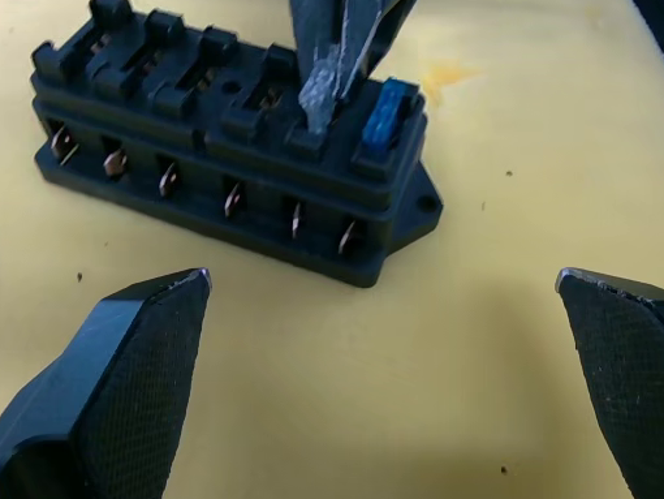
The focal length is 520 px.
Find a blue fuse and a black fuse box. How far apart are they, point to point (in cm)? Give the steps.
Blue fuse: at (379, 132), depth ≈ 10.8 cm
Black fuse box: at (173, 121), depth ≈ 11.7 cm
Offset in the image plane ≈ 4.6 cm
Depth offset = 11.7 - 10.8 = 0.9 cm
Straight-line distance = sqrt(offset in the image plane^2 + depth offset^2) = sqrt(4.6^2 + 0.9^2) = 4.7 cm
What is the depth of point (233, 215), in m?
0.128
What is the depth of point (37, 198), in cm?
13.9
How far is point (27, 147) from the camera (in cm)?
14.9
